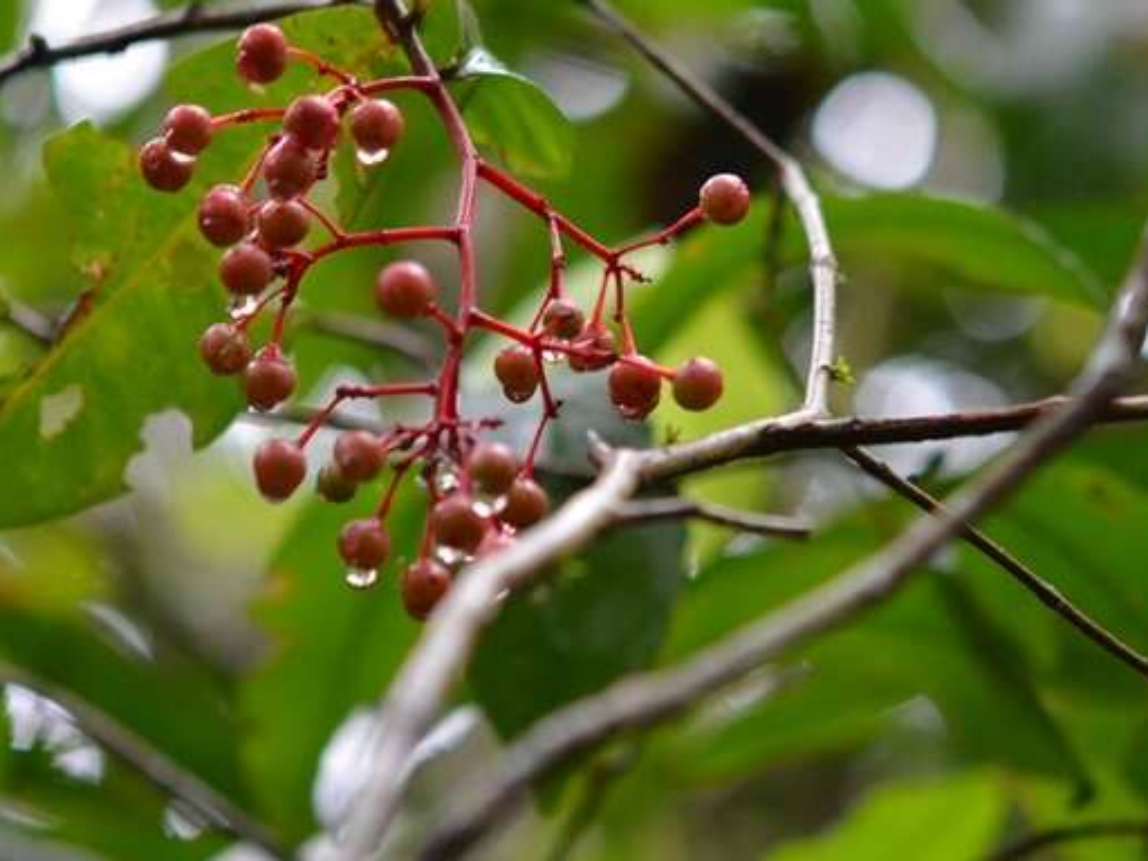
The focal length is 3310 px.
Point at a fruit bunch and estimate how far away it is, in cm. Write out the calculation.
Pixel: (406, 292)
Opposite edges: (200, 108), (545, 512)
Size in pixels = sqrt((545 - 200)**2 + (512 - 108)**2) = 531 px
True size ~ 8.6 cm
Distance from the camera = focal length * true size / size in pixels = 3310 * 8.6 / 531 = 53.6 cm
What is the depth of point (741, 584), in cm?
71.3
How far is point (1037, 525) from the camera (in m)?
0.67
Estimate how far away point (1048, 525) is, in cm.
66.8
